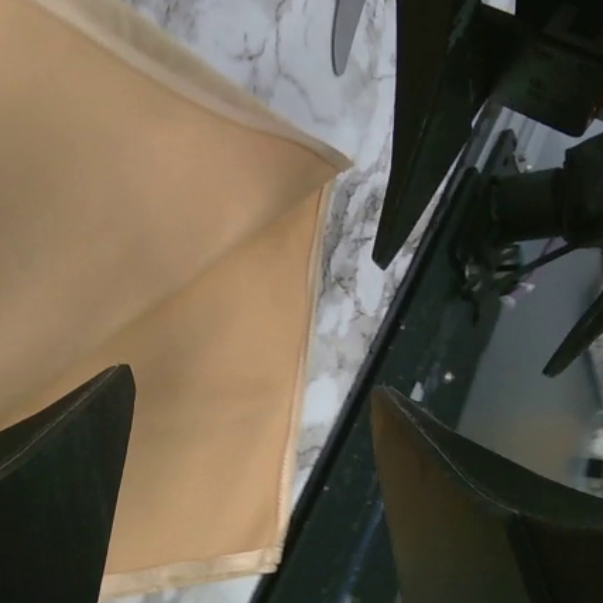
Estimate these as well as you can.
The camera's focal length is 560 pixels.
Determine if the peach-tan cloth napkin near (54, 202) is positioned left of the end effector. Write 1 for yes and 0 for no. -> 1
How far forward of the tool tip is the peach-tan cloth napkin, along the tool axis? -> 3.6in
